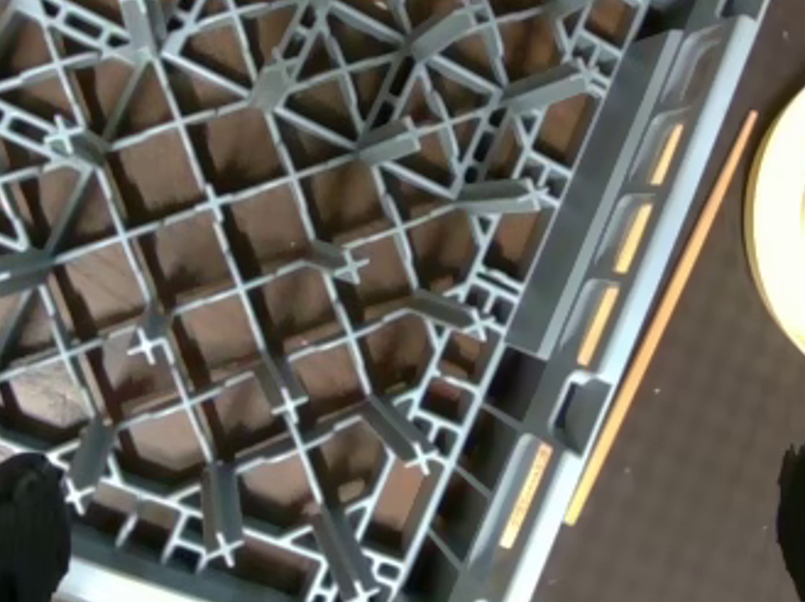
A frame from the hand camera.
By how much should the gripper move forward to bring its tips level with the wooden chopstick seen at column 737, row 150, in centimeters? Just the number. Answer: 32.9
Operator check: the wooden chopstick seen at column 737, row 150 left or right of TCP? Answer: right
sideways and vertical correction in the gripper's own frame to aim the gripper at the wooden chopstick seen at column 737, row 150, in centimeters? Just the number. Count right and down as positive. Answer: 17.5, 8.8
